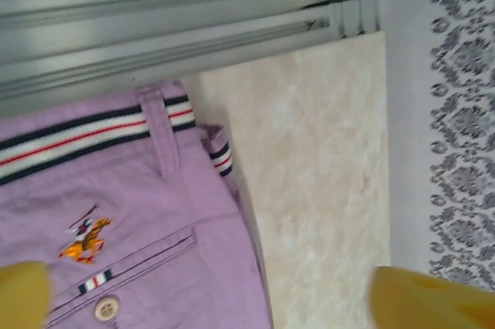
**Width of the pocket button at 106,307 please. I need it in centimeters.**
About 1.5 centimeters.

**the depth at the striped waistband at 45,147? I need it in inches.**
Looks like 6.7 inches.

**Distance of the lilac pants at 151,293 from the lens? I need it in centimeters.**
Its depth is about 22.8 centimeters.

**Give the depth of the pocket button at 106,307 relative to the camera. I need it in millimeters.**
It's roughly 213 millimeters from the lens.

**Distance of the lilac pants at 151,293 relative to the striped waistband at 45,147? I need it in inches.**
It's about 4.7 inches.

